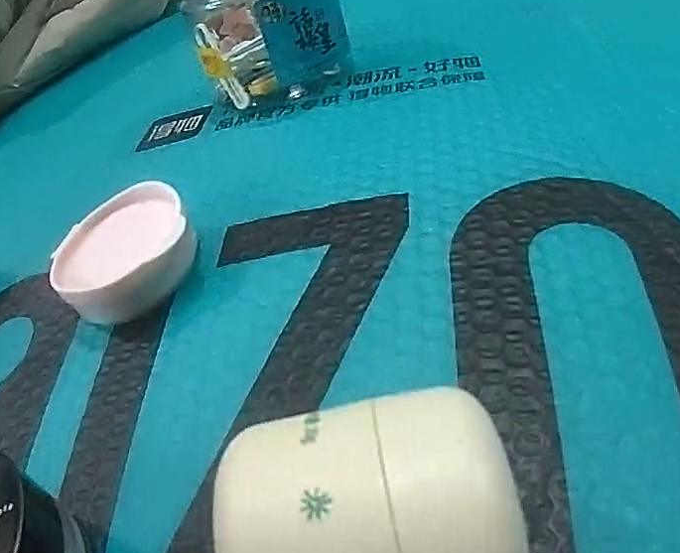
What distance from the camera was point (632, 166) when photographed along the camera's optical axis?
206 millimetres

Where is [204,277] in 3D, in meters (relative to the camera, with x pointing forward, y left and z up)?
(0.219, 0.049, 0.001)

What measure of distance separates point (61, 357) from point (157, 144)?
0.14 m

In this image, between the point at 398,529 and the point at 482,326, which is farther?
the point at 482,326

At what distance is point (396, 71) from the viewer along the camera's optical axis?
12.07 inches

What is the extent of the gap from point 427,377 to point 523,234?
6.3 centimetres

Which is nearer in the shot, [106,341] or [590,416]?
[590,416]

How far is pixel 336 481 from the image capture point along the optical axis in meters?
0.09

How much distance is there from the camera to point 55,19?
1.609ft

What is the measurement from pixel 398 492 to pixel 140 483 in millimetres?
104

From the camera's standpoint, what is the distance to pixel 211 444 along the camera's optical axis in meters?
0.16

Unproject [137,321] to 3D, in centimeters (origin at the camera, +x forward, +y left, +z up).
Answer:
(21.3, 7.3, -1.4)

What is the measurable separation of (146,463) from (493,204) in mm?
139

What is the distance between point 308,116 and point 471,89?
77mm

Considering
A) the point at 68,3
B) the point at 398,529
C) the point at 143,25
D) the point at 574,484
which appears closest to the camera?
the point at 398,529

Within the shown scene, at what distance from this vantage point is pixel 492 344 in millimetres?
163

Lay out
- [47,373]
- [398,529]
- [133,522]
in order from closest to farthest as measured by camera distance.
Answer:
[398,529] < [133,522] < [47,373]

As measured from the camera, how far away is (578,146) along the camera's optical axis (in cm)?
22.1

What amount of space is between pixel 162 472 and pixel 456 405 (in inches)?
3.92

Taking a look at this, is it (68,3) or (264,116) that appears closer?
(264,116)

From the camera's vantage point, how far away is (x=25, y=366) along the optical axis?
0.708ft

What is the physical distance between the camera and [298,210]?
0.757 ft

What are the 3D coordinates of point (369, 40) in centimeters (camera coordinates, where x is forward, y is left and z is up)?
(34.9, -1.5, 14.3)
